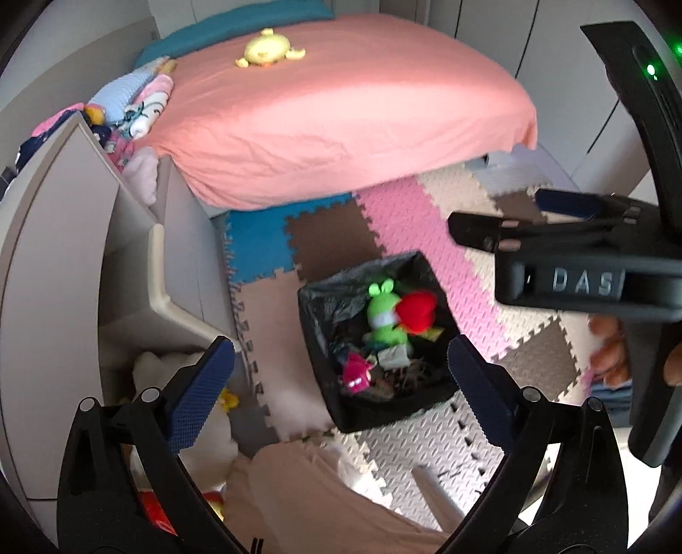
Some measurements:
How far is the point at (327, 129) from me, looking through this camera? 0.71 m.
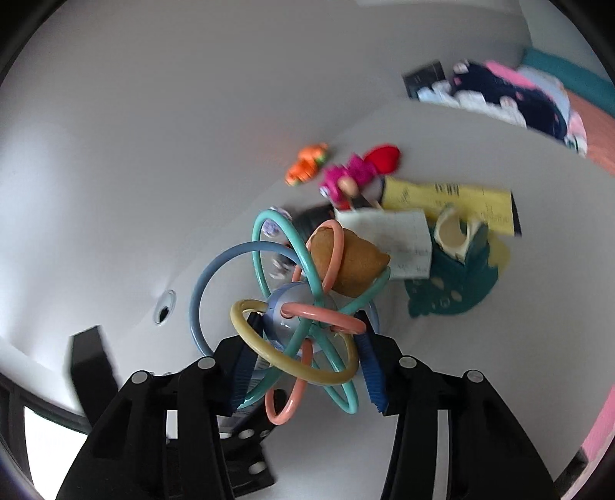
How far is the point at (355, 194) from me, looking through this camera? 0.25 m.
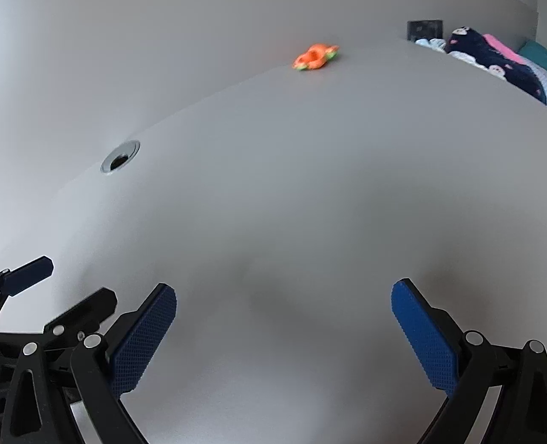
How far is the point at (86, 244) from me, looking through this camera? 0.20 m.
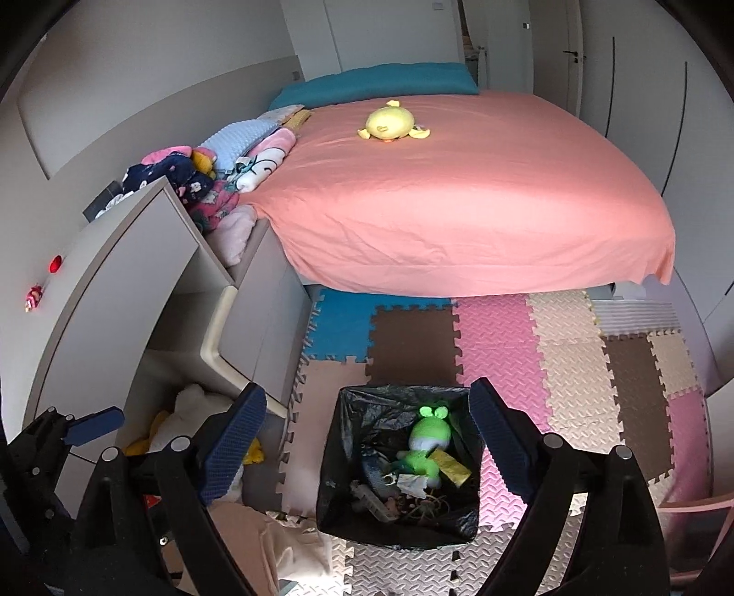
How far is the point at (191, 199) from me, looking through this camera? 0.64 m.
